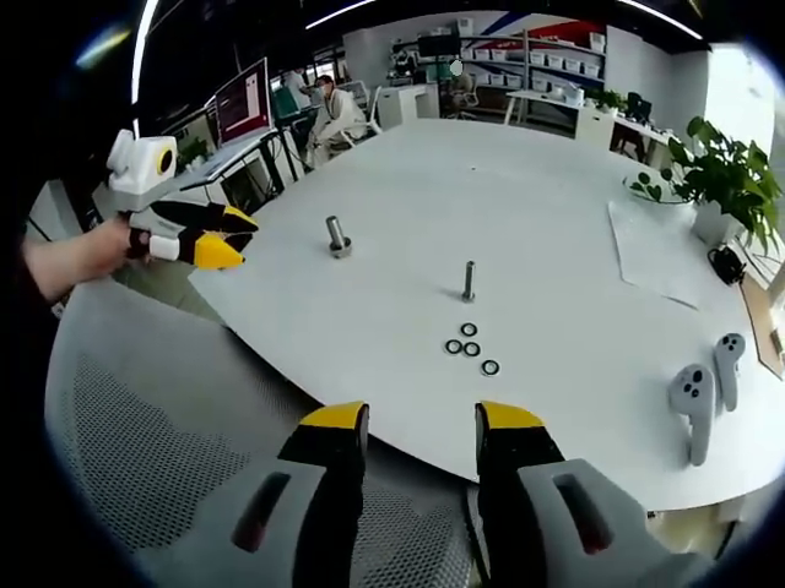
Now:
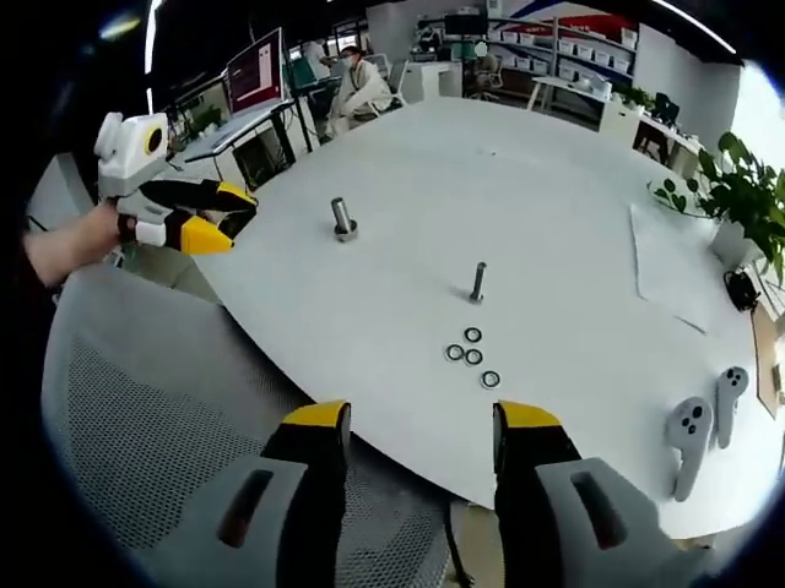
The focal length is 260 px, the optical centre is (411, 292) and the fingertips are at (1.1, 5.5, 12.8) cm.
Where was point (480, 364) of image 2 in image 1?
[478, 355]
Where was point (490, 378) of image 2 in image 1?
[489, 367]
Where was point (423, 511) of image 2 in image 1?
[441, 502]
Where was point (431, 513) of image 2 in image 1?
[449, 504]
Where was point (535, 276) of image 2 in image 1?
[521, 273]
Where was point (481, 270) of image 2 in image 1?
[470, 268]
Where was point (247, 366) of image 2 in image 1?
[252, 379]
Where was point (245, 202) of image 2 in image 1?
[249, 224]
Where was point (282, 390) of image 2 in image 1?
[289, 399]
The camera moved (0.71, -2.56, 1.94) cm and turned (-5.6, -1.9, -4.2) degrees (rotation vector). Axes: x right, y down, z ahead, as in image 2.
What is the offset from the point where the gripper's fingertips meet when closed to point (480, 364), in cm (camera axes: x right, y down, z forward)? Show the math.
Same point in image 1: (478, 355)
Lens distortion: small
Without the rotation = (478, 355) rotated by (5.6, 1.9, 4.2) degrees = (482, 334)
Disparity in y = 334 - 364 = -30 px
Pixels from centre = 334 - 292 = 42 px
Depth = (focal length * move down - pixels from centre * move ahead) / disparity = (260 * (-2.56) - 42 * 1.94) / (-30) = (-665.6 - 81.48) / (-30) = -747.08 / (-30) = 24.9 cm
Right of the camera ≈ 7.0 cm
Down from the camera ≈ 7.3 cm
From the fingertips = (right, down, depth) - fingertips = (7.0, 7.3, 24.9) - (1.1, 5.5, 12.8) = (5.9, 1.8, 12.1) cm
Would closing now pinch that exact spot? no
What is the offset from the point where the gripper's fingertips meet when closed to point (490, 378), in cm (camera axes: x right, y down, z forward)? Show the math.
Same point in image 1: (489, 367)
Lens distortion: small
Without the rotation = (489, 367) rotated by (5.6, 1.9, 4.2) degrees = (492, 346)
Disparity in y = 346 - 378 = -32 px
Pixels from centre = 346 - 292 = 54 px
Depth = (focal length * move down - pixels from centre * move ahead) / disparity = (260 * (-2.56) - 54 * 1.94) / (-32) = (-665.6 - 104.76) / (-32) = -770.36 / (-32) = 24.1 cm
Right of the camera ≈ 7.9 cm
Down from the camera ≈ 8.6 cm
From the fingertips = (right, down, depth) - fingertips = (7.9, 8.6, 24.1) - (1.1, 5.5, 12.8) = (6.8, 3.1, 11.3) cm
Would closing now pinch that exact spot? no
